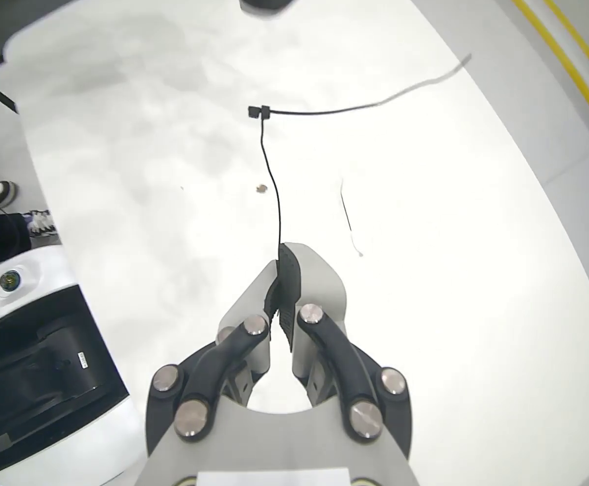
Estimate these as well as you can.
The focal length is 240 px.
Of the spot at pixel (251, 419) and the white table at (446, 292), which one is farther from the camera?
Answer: The white table at (446, 292).
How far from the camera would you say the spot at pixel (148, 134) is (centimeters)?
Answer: 29.3 centimeters.
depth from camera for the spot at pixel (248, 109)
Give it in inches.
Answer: 12.2 inches.
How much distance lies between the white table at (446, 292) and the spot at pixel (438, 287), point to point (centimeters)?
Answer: 1.2 centimeters.
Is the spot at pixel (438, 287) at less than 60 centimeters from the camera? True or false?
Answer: True.
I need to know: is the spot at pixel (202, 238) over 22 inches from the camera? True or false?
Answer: False.
